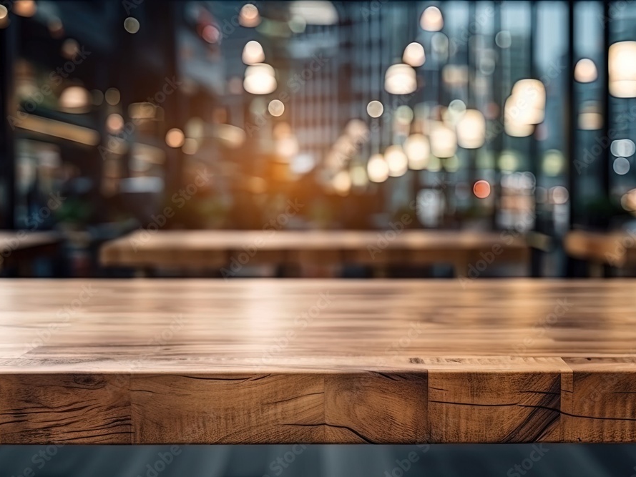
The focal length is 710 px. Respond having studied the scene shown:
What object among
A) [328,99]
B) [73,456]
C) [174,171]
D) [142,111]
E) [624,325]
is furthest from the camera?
[328,99]

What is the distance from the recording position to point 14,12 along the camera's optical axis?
6.11 metres

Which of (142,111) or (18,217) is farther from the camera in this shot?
(142,111)

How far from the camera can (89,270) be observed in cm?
497

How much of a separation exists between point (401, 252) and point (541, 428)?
2300mm

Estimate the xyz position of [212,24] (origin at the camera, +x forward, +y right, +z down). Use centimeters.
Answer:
(1169, -172, -351)

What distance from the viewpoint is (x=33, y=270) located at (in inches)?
164

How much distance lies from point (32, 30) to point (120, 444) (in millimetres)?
8279

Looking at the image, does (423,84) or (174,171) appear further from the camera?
(423,84)

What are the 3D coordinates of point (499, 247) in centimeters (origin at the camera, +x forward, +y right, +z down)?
(299, 77, 4)

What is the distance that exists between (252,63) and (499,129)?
215 inches

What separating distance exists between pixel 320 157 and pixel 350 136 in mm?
4861

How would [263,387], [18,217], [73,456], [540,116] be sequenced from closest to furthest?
[263,387]
[73,456]
[540,116]
[18,217]

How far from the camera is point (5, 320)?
41.1 inches

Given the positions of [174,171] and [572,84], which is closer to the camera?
[572,84]

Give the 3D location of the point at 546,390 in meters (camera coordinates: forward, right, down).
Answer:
(0.74, 0.24, 0.16)

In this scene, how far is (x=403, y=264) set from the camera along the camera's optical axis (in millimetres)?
3411

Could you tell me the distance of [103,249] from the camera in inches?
118

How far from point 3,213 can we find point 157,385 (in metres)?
6.38

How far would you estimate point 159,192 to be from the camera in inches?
345

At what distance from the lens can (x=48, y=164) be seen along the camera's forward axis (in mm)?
9000

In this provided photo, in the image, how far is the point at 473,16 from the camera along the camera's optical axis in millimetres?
9589

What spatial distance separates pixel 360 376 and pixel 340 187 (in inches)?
386
